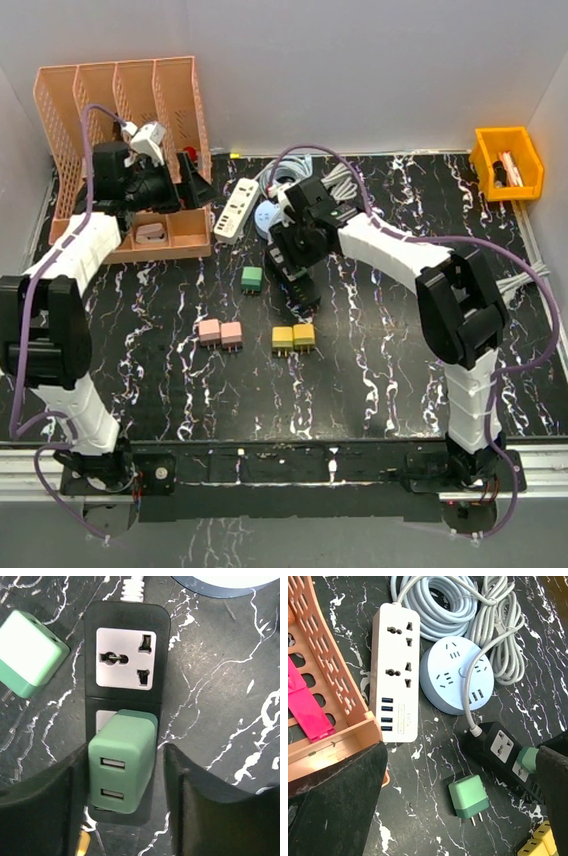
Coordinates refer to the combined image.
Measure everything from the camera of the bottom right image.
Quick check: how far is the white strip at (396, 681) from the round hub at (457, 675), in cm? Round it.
Somewhere around 9 centimetres.

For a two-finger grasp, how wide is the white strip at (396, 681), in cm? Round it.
It's about 5 centimetres across.

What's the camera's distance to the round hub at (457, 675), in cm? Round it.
Maybe 34 centimetres.

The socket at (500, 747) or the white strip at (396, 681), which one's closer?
The white strip is nearer.

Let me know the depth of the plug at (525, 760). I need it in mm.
Close to 339 millimetres.

